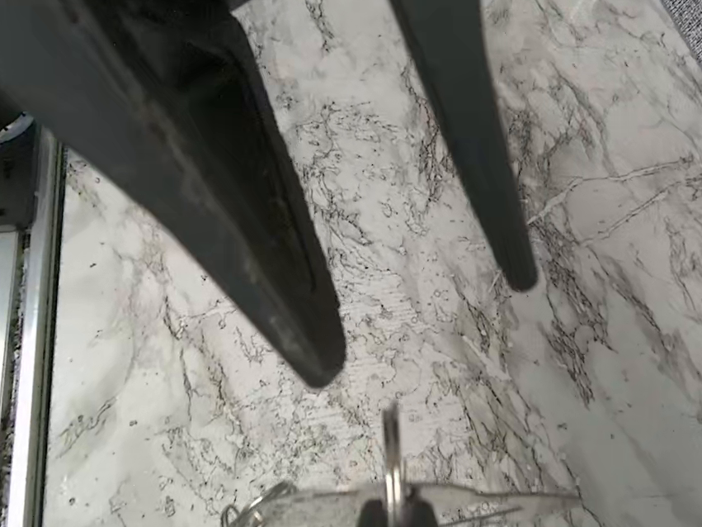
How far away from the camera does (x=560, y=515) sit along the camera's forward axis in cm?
40.1

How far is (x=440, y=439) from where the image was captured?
41.2 cm

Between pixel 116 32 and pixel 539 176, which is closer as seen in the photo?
pixel 116 32

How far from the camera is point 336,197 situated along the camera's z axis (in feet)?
1.600

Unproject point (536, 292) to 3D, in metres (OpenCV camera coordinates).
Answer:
(0.164, 0.023, 0.475)

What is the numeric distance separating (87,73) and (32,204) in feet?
1.386

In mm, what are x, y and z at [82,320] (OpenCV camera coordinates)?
(-186, 35, 414)

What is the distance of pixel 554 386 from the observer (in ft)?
1.445

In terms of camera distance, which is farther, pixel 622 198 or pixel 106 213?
pixel 622 198

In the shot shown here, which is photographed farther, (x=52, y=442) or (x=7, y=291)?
(x=7, y=291)

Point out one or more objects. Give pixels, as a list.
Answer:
- small metal ring (391, 454)

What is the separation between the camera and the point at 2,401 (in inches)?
15.25

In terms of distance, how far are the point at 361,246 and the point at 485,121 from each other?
15.75 inches

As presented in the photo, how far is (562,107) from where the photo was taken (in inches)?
22.70

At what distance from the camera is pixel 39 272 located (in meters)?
0.424

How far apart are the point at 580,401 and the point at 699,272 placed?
0.640 feet

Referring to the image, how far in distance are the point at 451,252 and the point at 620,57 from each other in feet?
1.184

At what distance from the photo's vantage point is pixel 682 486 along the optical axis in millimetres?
421
